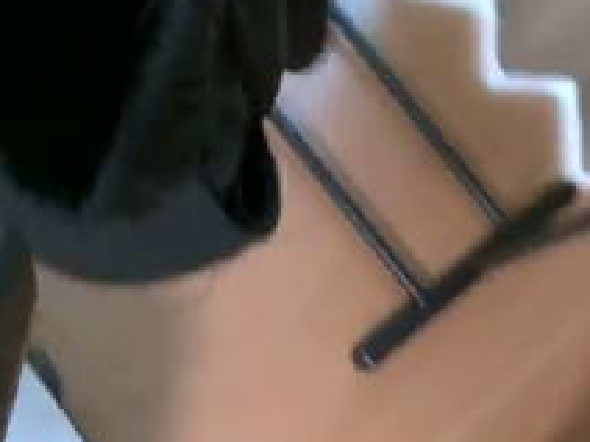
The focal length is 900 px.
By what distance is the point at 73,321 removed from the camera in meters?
1.163

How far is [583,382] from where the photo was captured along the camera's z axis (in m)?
1.277

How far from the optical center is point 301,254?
1.255 meters

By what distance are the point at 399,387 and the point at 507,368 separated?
6.31 inches

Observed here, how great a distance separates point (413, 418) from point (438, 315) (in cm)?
14.7

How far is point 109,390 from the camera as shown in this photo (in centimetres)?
115.3

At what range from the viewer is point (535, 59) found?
1317 mm

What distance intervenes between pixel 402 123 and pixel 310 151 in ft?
0.464

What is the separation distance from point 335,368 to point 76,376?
1.132 ft

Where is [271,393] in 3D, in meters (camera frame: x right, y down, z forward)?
(-0.029, 0.233, 1.203)

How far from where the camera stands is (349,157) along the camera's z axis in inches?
50.73

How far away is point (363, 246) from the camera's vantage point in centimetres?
127.1

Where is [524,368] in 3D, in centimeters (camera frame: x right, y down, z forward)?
(32.8, 21.0, 126.9)

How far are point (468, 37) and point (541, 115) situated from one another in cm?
15.5

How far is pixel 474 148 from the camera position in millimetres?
1316

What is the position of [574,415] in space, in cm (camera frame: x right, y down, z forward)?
(40.1, 27.8, 126.6)

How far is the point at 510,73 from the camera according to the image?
4.443 ft

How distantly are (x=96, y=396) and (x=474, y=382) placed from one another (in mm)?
518
